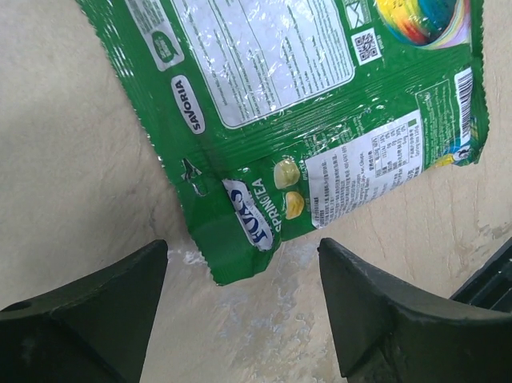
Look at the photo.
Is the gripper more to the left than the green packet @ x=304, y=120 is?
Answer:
yes
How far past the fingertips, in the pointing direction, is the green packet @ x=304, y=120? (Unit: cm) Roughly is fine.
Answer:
2 cm
